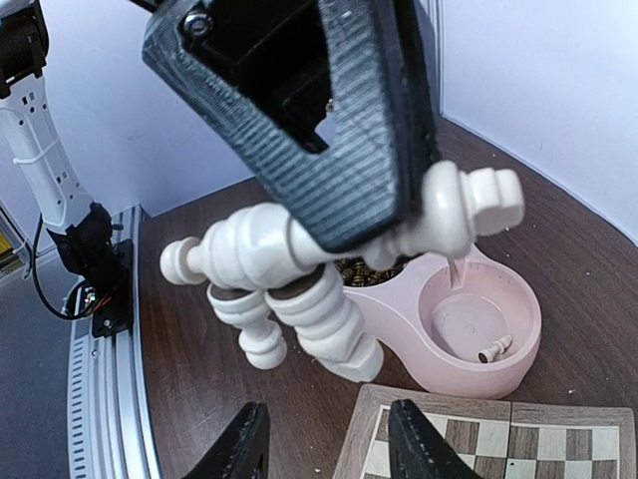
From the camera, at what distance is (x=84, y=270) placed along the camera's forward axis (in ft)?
1.28

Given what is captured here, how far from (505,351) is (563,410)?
0.292 ft

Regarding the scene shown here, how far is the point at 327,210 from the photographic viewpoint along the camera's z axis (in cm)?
5.1

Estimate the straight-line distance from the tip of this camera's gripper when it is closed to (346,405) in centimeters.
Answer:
24.0

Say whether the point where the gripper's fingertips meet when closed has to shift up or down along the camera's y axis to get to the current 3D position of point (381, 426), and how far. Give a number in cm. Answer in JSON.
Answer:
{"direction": "down", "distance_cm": 11.1}

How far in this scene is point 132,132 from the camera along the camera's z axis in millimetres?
546

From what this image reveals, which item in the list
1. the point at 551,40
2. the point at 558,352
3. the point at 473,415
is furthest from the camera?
the point at 551,40

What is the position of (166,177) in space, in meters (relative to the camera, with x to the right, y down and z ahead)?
(-0.318, -0.121, 0.631)

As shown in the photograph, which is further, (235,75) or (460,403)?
(460,403)

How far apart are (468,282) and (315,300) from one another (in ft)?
1.11

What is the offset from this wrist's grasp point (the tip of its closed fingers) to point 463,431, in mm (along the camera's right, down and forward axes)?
(119, 114, 151)

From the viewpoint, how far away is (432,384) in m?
0.29

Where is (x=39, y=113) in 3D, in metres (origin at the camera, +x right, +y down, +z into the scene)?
(-0.310, -0.135, 0.261)

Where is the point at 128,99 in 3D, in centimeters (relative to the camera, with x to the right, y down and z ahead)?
(-35.4, -24.8, 50.8)

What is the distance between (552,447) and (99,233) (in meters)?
0.56

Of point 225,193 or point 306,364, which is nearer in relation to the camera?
point 306,364

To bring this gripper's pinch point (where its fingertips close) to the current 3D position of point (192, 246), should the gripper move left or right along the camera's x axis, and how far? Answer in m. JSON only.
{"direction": "left", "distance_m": 0.034}

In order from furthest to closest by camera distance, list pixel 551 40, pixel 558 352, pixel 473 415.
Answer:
pixel 551 40 > pixel 558 352 > pixel 473 415

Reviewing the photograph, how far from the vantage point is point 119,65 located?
1.522ft

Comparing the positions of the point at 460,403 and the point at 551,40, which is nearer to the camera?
the point at 460,403

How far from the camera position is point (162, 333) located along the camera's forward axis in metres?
0.39

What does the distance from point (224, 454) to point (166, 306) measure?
414 mm

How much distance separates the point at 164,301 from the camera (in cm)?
43.3

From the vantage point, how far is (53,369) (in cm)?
35.3

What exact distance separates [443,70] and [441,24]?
0.370ft

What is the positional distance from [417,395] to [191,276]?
267 mm

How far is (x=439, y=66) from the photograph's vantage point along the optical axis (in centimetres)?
70.2
